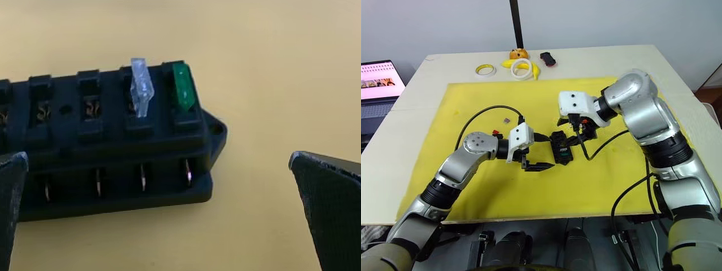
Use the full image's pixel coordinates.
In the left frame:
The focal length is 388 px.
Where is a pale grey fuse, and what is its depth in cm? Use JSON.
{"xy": [139, 85], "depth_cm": 12.2}
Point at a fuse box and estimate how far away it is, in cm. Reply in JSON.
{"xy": [75, 139], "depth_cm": 12.3}
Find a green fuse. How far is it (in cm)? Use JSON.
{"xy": [182, 85], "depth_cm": 12.7}
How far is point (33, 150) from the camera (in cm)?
12.3
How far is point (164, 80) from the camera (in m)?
0.14
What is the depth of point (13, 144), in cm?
12.4
